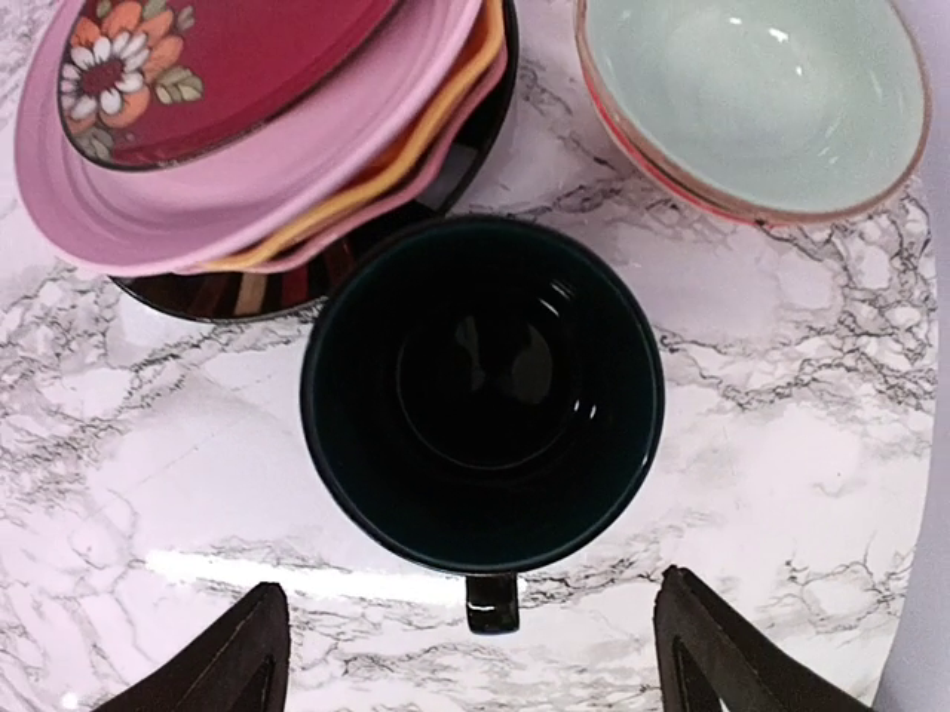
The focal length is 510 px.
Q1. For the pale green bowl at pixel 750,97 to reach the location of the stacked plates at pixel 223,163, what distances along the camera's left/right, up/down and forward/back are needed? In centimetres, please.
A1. left 17.0 cm / down 3.4 cm / back 1.3 cm

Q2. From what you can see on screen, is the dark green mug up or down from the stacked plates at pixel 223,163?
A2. down

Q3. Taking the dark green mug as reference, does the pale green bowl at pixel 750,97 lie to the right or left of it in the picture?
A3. right

